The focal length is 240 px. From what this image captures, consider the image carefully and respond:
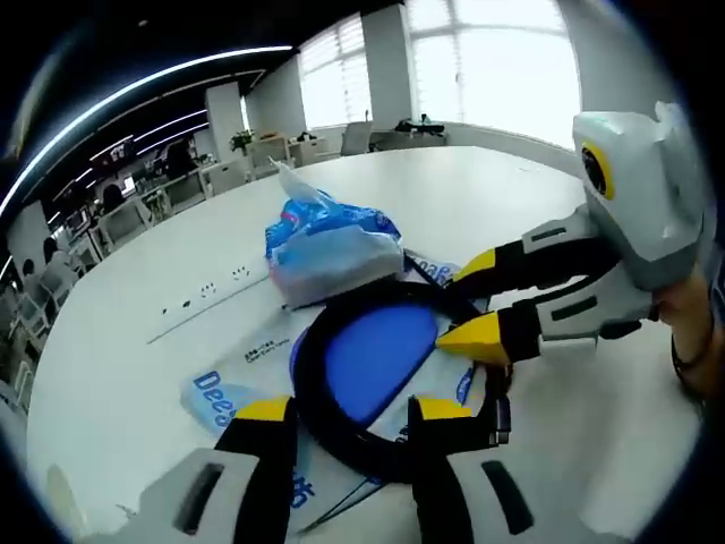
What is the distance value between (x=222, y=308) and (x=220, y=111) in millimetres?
5735

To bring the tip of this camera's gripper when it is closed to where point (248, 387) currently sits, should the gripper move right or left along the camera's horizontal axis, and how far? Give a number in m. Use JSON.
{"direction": "left", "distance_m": 0.060}

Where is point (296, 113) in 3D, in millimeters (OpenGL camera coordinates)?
(-1202, 3348, -3623)

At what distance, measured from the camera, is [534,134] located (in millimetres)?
1250

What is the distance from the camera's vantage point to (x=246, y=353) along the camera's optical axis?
0.457 ft

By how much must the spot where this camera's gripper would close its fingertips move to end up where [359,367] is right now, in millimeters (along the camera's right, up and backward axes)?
(3, 3, -11)

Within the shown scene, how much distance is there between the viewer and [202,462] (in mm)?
46

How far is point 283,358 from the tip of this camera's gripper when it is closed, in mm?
47

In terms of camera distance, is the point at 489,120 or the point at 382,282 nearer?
the point at 382,282

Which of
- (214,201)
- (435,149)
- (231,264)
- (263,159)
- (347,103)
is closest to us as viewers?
(231,264)

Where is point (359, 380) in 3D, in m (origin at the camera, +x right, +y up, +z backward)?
(0.001, -0.053, -0.128)

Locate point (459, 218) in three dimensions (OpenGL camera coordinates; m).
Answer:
(0.149, 0.101, -0.320)

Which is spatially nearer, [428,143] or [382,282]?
[382,282]

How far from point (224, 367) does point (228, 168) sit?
10.231ft

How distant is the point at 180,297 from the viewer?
0.738ft

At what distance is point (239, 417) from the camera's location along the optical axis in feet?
0.25

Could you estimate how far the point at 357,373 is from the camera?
5.20 inches

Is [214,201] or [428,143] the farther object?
[428,143]

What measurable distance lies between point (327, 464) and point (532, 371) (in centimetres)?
14.3

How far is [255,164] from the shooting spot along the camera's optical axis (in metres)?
2.44

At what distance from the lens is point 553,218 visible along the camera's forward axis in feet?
1.07

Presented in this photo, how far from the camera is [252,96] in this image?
13.413 feet

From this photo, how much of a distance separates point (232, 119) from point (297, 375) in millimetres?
5835

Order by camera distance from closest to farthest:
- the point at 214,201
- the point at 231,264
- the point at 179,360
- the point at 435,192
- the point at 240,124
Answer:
the point at 179,360 < the point at 231,264 < the point at 435,192 < the point at 214,201 < the point at 240,124

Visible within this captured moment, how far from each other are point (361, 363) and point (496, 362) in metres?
0.08

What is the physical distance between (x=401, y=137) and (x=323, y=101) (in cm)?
242.3

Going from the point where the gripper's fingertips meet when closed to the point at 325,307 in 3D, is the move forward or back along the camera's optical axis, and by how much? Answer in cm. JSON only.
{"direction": "forward", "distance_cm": 3.9}
